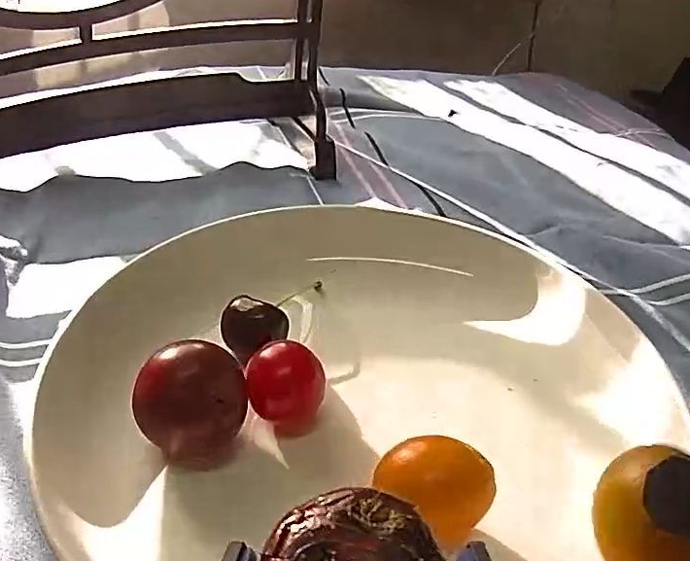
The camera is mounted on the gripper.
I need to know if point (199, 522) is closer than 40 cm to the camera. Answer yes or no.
yes
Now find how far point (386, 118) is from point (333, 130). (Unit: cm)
6.7 cm
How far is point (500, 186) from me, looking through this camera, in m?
0.464 m
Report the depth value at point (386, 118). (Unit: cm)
57.6 cm
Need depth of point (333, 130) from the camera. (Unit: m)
0.539 m
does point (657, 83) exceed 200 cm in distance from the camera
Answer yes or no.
no
